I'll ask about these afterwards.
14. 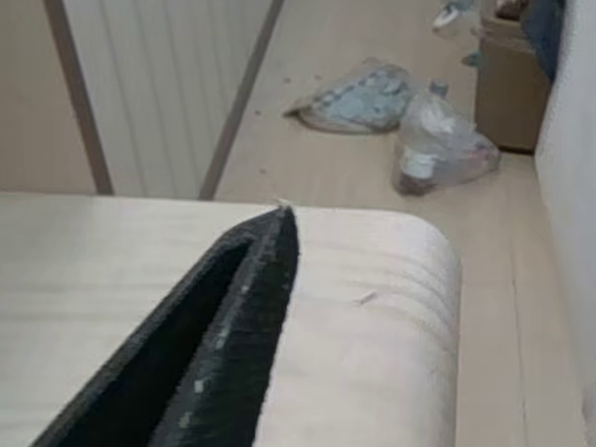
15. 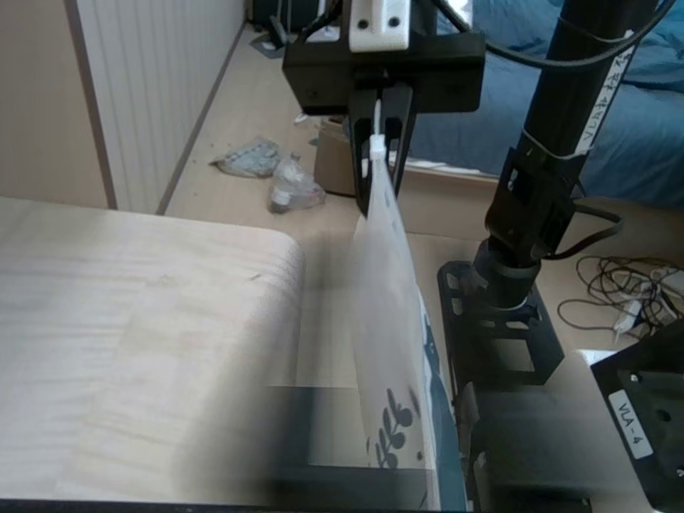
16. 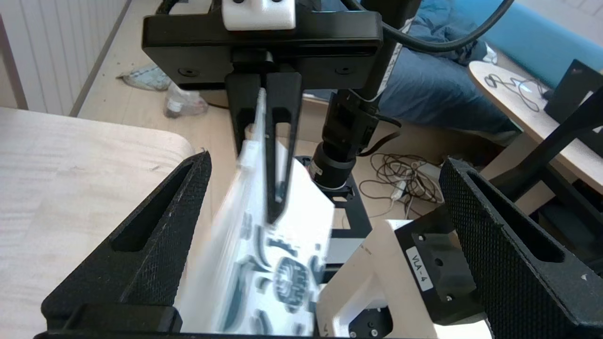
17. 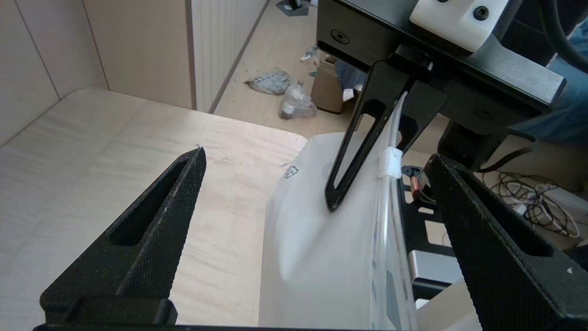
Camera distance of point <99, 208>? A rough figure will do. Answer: Maybe 0.3 meters.
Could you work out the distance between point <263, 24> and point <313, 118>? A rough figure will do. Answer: approx 1.2 meters
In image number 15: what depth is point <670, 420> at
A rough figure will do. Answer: Close to 0.3 meters.
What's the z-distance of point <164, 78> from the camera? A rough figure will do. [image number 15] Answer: Close to 1.5 meters.
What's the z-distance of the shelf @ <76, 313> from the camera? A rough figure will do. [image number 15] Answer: 0.4 meters or so.
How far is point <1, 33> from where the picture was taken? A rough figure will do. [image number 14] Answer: Estimated at 0.4 meters.
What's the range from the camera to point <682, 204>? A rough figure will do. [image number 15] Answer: 1.5 meters from the camera.
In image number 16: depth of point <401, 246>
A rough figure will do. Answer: Looks like 0.3 meters.
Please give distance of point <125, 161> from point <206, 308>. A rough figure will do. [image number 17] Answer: Around 0.2 meters.
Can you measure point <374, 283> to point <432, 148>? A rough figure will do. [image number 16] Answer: About 1.8 meters.
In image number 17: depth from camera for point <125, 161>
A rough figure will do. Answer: It's 0.3 meters away.
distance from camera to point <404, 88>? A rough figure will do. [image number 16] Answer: 1.5 meters, roughly.
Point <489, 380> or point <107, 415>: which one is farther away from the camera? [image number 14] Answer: Point <489, 380> lies farther out.
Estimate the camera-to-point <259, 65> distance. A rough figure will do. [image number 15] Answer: Approximately 2.6 meters.
